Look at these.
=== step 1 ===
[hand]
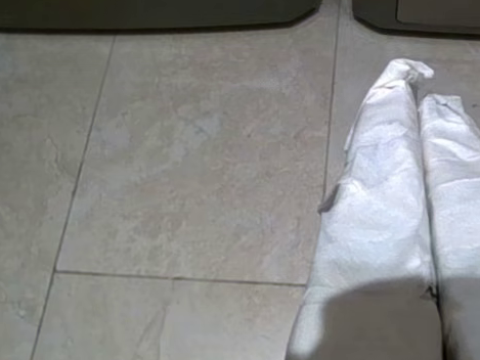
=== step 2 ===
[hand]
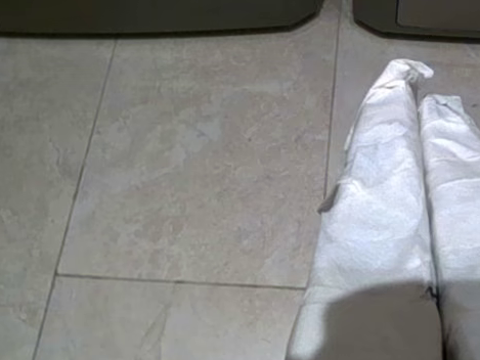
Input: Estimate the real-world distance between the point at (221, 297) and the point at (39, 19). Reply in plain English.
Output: It comes to 52.5 cm.
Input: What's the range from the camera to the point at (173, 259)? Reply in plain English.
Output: I'd estimate 96.6 cm.
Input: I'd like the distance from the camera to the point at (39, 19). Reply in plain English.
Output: It's roughly 109.6 cm from the lens.
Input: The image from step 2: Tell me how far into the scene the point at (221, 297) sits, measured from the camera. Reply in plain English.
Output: About 93.0 cm.
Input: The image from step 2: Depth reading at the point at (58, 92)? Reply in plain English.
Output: Somewhere near 111.5 cm.
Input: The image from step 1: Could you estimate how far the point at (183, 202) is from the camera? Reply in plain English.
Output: Roughly 99.1 cm from the viewpoint.
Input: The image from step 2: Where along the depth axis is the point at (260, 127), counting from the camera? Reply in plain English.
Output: The point at (260, 127) sits about 102.2 cm away.
